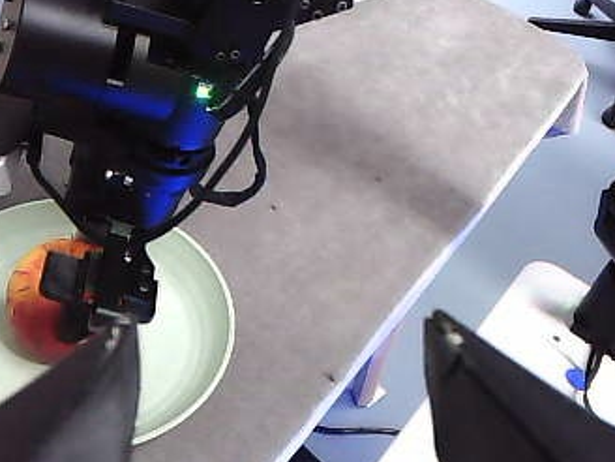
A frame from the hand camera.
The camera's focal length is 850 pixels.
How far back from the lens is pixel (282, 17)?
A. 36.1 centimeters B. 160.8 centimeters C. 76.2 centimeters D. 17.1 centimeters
A
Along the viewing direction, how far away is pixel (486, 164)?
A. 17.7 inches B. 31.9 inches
B
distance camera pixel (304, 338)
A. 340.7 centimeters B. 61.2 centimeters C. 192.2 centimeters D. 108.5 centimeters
B
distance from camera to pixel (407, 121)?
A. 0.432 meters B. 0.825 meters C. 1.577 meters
B
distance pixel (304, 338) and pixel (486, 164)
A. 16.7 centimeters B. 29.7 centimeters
B
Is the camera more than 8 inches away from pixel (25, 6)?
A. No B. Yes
B
